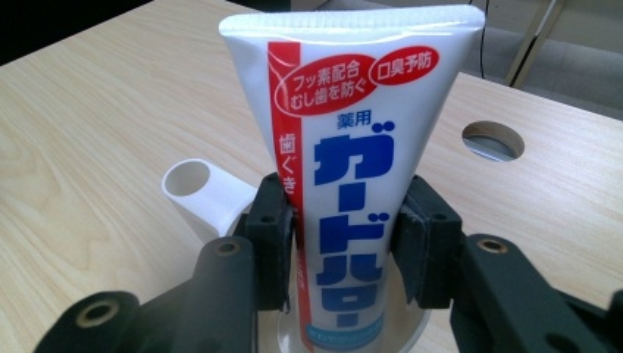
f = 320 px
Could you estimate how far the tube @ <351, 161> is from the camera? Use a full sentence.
In this image, the depth of the tube @ <351, 161> is roughly 7.6 centimetres.
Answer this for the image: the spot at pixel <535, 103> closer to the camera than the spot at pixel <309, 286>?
no
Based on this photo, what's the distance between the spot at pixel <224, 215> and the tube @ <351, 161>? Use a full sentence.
A straight line from the spot at pixel <224, 215> to the tube @ <351, 161> would be 6.5 centimetres long.
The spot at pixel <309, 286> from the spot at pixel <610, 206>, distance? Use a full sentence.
The segment joining the spot at pixel <309, 286> and the spot at pixel <610, 206> has a length of 24.7 centimetres.
